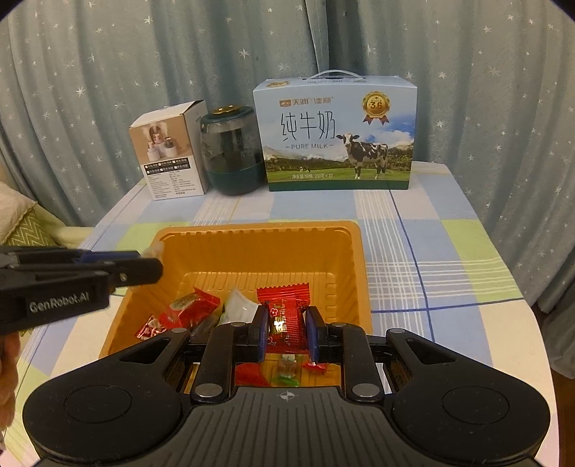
The image puts pixel (420, 39) at a depth of 16.4 inches.
The image puts pixel (239, 235) at a depth of 13.3 inches.
The image puts pixel (201, 81) at a depth of 22.7 inches.
The image puts pixel (107, 108) at a depth of 24.7 inches.
The image puts pixel (222, 101) at a depth of 25.0 inches.
The image puts pixel (184, 266) at a depth of 14.8 inches.
Looking through the camera, pixel (509, 257) is about 33.4 inches away.
The 3D distance between pixel (107, 108) and pixel (509, 257) comes to 63.2 inches.
